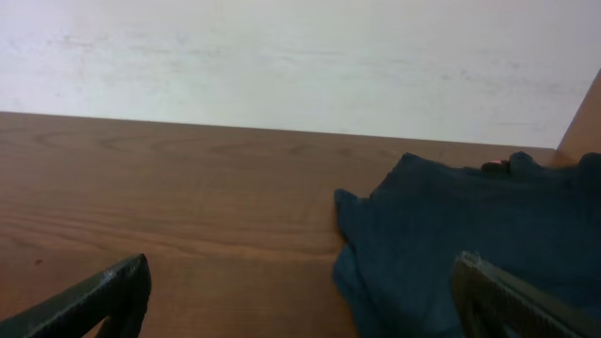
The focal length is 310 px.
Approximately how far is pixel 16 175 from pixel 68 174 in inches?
2.59

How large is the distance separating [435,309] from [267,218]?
0.211 meters

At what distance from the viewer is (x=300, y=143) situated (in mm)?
568

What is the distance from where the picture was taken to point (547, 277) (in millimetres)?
251

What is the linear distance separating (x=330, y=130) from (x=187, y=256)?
383 millimetres

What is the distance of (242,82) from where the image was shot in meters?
0.563

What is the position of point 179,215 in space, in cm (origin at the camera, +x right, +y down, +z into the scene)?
(-14.5, 5.9, 37.4)

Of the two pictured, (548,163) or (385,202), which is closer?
(385,202)

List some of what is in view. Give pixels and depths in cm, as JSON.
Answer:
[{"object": "white wall", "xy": [300, 56], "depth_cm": 53.8}]

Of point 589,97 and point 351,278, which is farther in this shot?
point 589,97

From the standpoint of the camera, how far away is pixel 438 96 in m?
0.575

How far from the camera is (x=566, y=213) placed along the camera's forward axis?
290 mm

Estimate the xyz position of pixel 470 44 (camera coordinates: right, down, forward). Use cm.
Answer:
(30.0, -21.5, 52.7)

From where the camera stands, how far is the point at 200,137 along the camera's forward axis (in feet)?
1.835

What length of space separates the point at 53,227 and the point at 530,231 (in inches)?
19.54

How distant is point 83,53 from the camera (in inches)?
21.38

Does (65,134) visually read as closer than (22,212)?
No

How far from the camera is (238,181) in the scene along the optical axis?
446 millimetres
